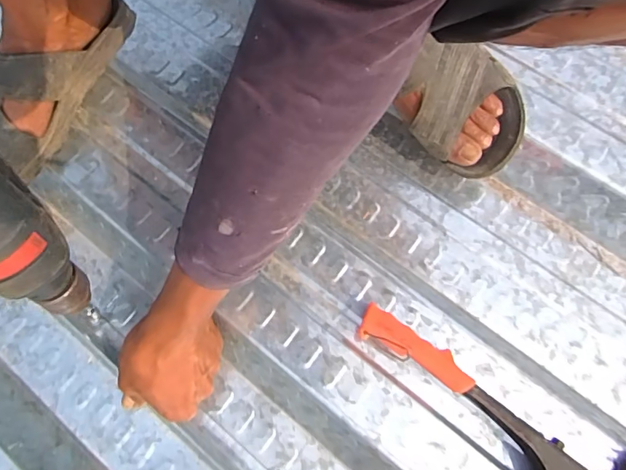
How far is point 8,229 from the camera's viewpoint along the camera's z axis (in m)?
0.259

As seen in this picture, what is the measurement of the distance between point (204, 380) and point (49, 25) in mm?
351

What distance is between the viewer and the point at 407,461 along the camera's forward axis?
386 millimetres

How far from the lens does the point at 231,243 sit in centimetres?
27.5

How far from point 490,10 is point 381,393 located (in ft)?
1.013

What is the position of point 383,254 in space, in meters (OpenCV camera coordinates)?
(0.070, 0.019, 0.484)

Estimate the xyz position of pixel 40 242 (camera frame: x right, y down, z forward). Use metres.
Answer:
(-0.179, 0.004, 0.288)

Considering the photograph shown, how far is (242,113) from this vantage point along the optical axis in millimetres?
240

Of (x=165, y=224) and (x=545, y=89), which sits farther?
(x=545, y=89)

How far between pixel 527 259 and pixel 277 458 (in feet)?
1.039

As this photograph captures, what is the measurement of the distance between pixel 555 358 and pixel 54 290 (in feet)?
1.487

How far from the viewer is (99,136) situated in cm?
47.2

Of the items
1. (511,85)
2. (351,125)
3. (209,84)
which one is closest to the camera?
(351,125)

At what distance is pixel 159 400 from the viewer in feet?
1.198

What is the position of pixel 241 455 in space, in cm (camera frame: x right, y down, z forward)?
(-6.7, 20.0, 42.1)

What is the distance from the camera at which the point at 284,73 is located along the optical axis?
0.731 ft

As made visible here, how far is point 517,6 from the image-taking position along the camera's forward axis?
0.180 meters

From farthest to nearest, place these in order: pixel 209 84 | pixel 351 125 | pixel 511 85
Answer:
pixel 209 84
pixel 511 85
pixel 351 125

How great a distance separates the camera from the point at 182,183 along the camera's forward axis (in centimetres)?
45.7

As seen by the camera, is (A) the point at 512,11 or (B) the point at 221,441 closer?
(A) the point at 512,11

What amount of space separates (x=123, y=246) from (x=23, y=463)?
7.97 inches

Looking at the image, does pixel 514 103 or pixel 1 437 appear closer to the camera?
pixel 1 437

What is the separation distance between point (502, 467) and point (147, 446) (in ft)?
1.009
